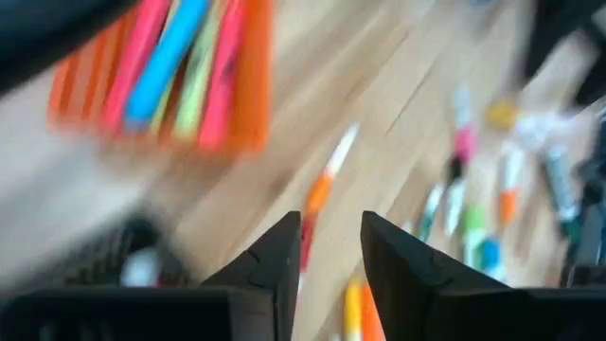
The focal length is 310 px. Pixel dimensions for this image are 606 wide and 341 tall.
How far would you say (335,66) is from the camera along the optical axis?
302mm

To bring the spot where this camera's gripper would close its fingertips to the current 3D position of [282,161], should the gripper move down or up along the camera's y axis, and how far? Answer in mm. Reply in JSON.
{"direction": "up", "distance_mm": 29}

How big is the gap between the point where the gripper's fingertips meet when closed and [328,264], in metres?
0.152

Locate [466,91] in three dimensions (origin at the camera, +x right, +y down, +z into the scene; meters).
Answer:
(0.196, -0.100, 0.370)

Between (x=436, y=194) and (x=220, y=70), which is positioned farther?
(x=436, y=194)

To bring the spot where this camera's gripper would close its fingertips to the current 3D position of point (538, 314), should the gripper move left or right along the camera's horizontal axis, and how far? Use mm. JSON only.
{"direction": "right", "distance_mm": 18}

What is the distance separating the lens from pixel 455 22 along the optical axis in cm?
39.6

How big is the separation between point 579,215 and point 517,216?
0.404 feet

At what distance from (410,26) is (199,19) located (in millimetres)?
251

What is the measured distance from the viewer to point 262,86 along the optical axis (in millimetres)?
202

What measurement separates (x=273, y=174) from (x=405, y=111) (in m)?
0.165

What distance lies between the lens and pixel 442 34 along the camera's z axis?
38.0 cm

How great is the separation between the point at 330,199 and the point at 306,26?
17.2 centimetres

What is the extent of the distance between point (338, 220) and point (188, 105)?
149 mm

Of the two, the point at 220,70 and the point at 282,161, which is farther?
the point at 282,161

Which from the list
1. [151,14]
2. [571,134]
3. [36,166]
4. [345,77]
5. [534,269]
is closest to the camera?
[36,166]

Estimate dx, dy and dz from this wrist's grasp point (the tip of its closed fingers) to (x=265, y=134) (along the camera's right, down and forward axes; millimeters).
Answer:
(-35, -43, 85)

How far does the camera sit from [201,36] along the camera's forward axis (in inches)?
9.08

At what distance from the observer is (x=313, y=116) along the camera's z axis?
0.279 meters

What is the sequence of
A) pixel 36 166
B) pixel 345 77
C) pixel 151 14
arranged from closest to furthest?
pixel 36 166 → pixel 151 14 → pixel 345 77

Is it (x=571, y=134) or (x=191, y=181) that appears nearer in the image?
(x=191, y=181)

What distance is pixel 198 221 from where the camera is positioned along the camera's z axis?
0.723 feet

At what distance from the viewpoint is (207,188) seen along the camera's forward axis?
22.8 centimetres

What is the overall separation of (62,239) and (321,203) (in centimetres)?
17.9

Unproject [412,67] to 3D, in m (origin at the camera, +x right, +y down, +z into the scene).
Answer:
(0.121, -0.119, 0.343)

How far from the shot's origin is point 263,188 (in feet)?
0.802

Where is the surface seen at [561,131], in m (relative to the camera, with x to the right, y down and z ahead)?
(0.364, -0.060, 0.431)
